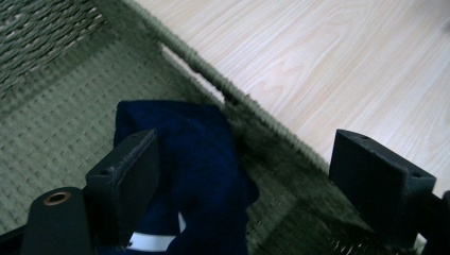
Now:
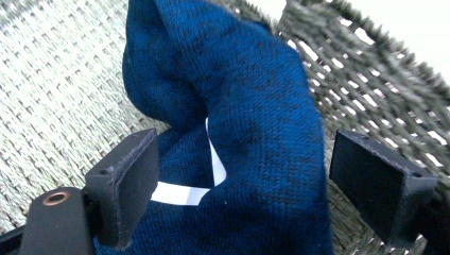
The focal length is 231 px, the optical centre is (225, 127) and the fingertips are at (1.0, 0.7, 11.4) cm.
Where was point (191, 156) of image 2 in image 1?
[163, 212]
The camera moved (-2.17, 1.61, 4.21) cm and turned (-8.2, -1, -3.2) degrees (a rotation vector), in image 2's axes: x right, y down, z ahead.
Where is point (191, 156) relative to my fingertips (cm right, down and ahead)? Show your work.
Same point in image 1: (163, 212)
Lens distortion: small
Corrected for the turn = (163, 212) rotated by (8.2, 1, 3.2) degrees = (166, 173)
Parallax in x = 166 - 191 = -25 px
Pixels from centre = 166 - 225 = -59 px
Depth = (focal length * move right - pixels from centre * move ahead) / parallax = (231 * (-2.17) - (-59) * 4.21) / (-25) = (-501.27 - (-248.39)) / (-25) = -252.88 / (-25) = 10.1 cm
Right of the camera = (x - centre x) * depth / focal length = (191 - 225) * 10.1 / 231 = -1.5 cm
Down from the camera = (y - centre y) * depth / focal length = (156 - 127) * 10.1 / 231 = 1.3 cm
From the fingertips = (right, down, depth) - fingertips = (-1.5, 1.3, 10.1) - (1.0, 0.7, 11.4) = (-2.5, 0.6, -1.3) cm
Would the fingertips close on that exact spot? maybe
